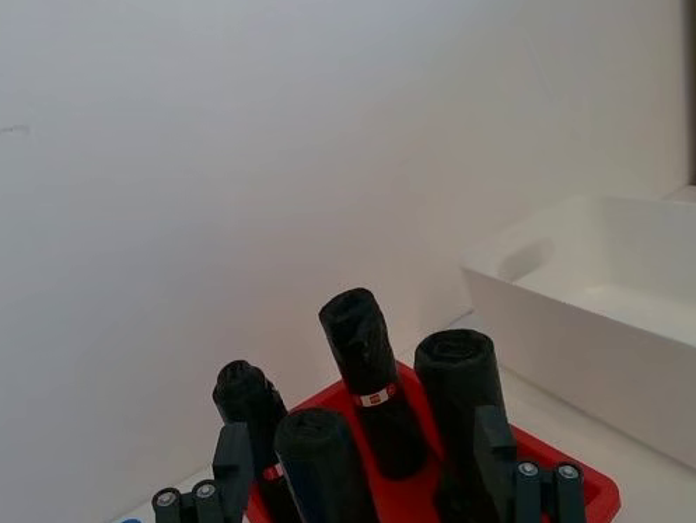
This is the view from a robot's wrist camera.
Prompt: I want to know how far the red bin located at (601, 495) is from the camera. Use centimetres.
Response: about 31.3 centimetres

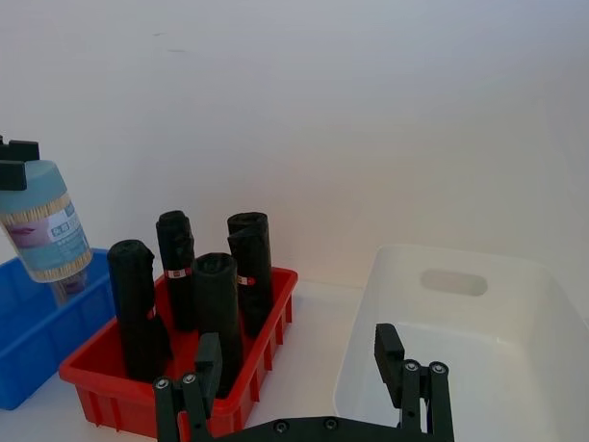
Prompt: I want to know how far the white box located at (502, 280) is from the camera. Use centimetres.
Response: about 45.1 centimetres

